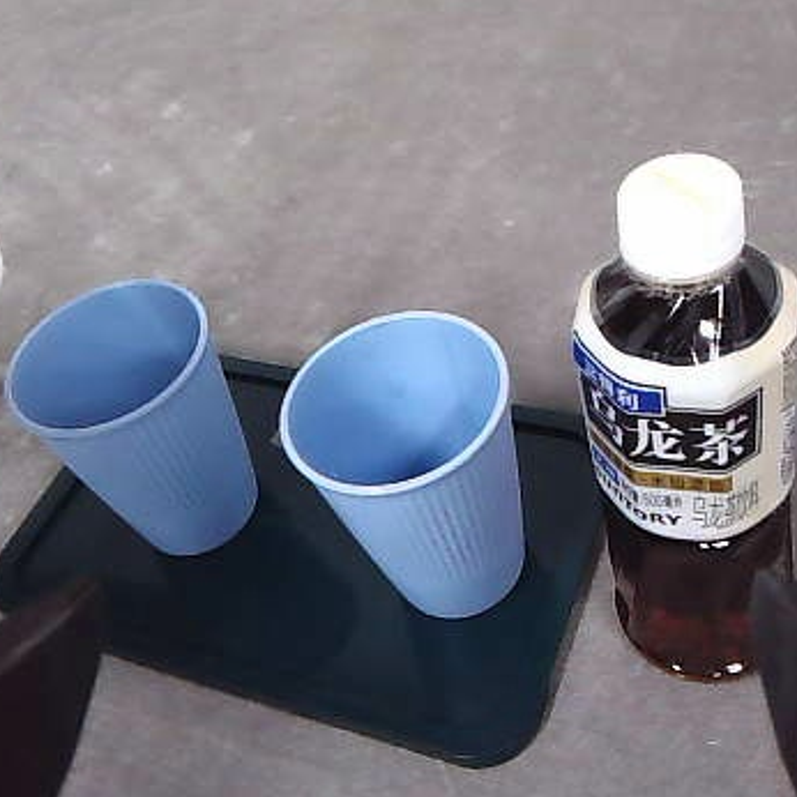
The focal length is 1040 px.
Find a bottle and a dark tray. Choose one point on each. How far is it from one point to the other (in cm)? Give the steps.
Bottle: at (687, 321), depth ≈ 26.2 cm
Dark tray: at (282, 620), depth ≈ 43.1 cm
Offset across the image ≈ 17.3 cm
Depth offset = 43.1 - 26.2 = 16.9 cm
Straight-line distance = √(offset across the image² + depth offset²) = √(17.3² + 16.9²) = 24.2 cm
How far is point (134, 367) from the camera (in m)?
0.449
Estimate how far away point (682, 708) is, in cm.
37.6
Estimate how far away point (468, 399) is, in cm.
40.0
